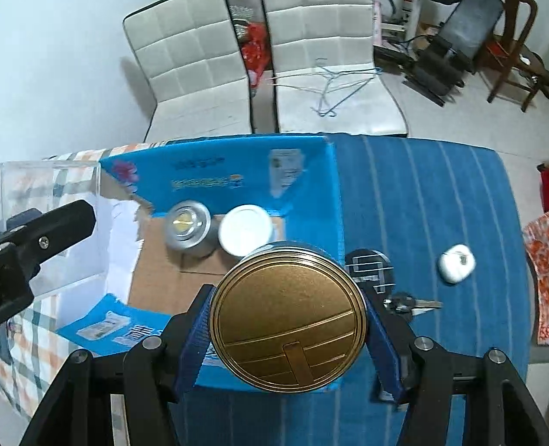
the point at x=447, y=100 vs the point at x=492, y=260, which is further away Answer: the point at x=447, y=100
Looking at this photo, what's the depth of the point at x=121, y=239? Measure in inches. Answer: ~14.0 inches
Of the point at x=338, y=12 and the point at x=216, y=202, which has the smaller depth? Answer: the point at x=216, y=202
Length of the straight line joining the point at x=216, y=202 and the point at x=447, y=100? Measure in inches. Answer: ~64.6 inches
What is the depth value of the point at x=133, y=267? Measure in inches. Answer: ~14.3 inches
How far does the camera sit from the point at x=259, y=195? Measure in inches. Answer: ~13.5 inches
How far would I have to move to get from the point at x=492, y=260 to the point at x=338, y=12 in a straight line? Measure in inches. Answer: ~34.9 inches
